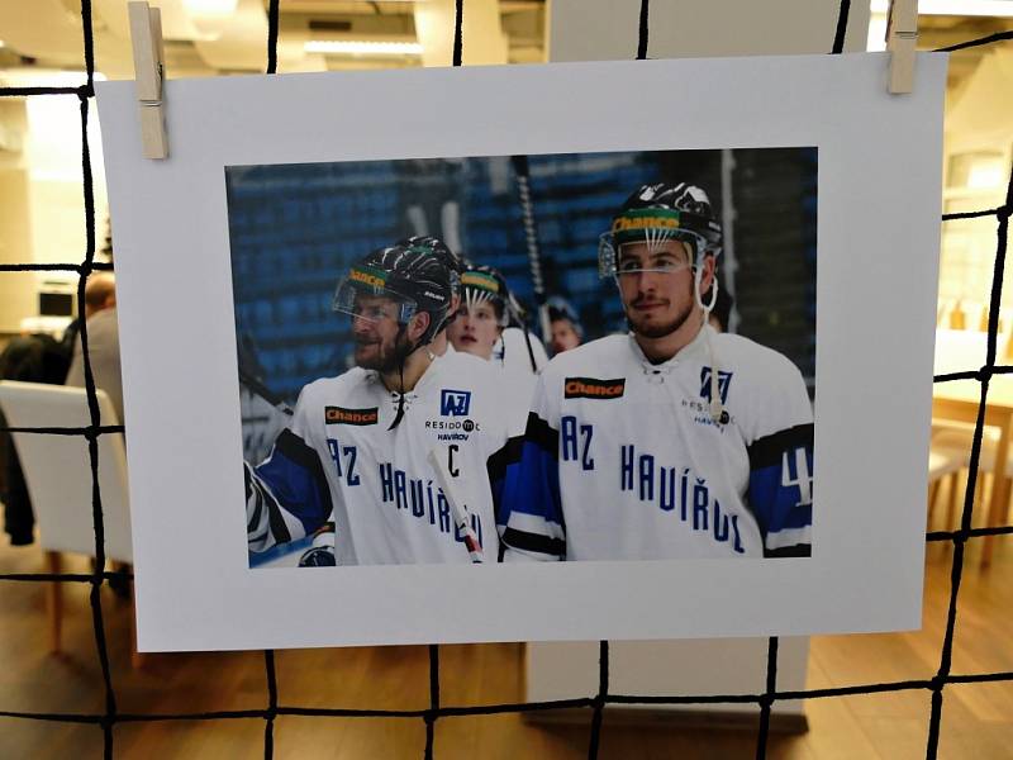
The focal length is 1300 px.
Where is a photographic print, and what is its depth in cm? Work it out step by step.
Location: (528, 352)
Opposite edges: (123, 371), (933, 327)
Size in the image = √((933 - 123)² + (371 - 327)²) = 811 px
Physical size ≈ 41.5 cm
Depth = focal length · physical size / size in the image = 1300 · 41.5 / 811 = 66.5 cm
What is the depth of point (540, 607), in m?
0.69
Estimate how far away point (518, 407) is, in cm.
66.3
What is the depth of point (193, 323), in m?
0.66
